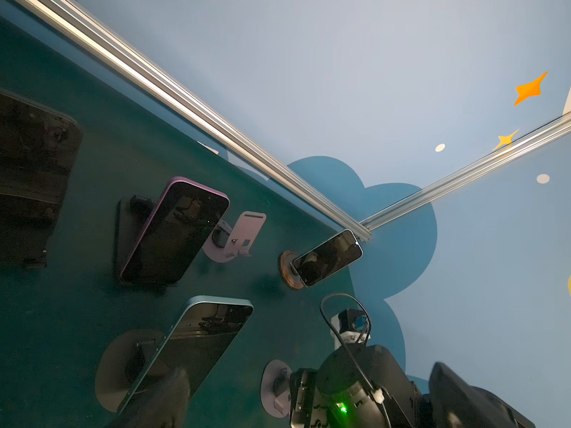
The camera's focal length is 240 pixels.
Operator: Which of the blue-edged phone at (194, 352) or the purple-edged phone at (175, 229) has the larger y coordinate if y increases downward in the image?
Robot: The blue-edged phone.
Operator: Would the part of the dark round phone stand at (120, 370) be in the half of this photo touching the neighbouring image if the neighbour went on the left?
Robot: Yes.
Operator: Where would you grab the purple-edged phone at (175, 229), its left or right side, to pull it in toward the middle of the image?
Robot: Right.
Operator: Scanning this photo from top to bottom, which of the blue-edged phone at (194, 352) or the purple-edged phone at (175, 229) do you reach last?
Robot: The blue-edged phone.
